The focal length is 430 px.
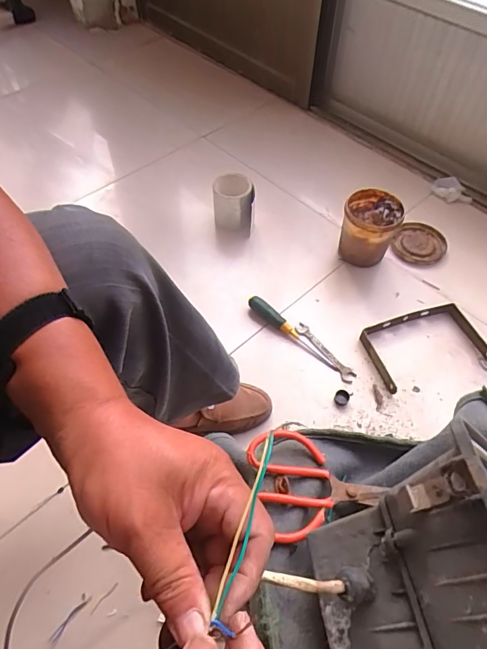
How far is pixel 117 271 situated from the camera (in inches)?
14.53

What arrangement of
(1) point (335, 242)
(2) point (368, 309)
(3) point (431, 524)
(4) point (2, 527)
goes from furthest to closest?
(1) point (335, 242), (2) point (368, 309), (4) point (2, 527), (3) point (431, 524)

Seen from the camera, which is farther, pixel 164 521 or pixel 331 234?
pixel 331 234

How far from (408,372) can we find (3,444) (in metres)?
0.72

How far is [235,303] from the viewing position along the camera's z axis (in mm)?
931

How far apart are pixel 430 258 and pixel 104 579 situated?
0.89m

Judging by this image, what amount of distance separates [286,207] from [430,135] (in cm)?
41.4

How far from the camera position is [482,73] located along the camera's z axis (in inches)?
35.41

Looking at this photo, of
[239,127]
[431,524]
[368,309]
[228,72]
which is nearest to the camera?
[431,524]

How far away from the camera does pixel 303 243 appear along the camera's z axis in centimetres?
102.3

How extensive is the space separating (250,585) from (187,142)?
1338 millimetres

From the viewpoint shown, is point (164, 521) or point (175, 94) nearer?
point (164, 521)

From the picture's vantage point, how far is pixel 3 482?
0.72 meters

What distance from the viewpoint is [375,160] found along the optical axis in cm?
125.9

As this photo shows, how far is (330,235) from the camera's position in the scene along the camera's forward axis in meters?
1.03

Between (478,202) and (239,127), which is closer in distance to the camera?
(478,202)

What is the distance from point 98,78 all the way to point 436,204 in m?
1.22

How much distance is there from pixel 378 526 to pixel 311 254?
0.74 meters

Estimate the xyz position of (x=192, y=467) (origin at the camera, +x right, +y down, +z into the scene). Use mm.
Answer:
(-27, 77, 231)

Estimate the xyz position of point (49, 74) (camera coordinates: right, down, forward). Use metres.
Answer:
(-0.709, -0.914, 1.570)

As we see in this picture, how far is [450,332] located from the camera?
864 mm

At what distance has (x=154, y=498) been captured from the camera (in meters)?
0.22

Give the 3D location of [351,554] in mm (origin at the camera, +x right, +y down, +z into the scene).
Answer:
(85, 181, 338)
